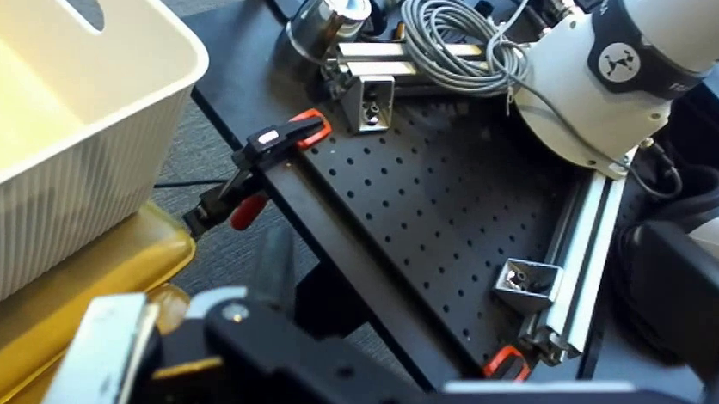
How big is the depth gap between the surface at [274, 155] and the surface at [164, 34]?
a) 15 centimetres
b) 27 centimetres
a

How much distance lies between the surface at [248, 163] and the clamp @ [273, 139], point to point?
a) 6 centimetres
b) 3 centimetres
b

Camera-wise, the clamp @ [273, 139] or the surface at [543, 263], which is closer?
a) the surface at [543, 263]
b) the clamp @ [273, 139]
b

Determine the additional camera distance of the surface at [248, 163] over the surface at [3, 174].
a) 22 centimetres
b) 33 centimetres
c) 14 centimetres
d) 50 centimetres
a

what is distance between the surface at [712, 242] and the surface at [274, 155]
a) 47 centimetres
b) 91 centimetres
a

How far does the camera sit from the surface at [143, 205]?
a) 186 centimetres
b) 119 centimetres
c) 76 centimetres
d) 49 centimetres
d

